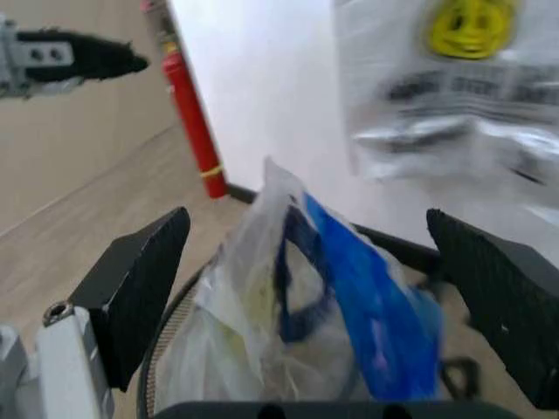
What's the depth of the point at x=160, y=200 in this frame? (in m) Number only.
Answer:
1.304
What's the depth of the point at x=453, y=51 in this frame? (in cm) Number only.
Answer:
36.7
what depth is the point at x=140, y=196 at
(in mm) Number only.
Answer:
1424
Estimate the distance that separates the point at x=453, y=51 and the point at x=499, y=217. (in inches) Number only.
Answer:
8.3
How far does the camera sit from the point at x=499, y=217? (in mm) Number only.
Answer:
434
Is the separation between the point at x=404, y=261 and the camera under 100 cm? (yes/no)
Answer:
yes
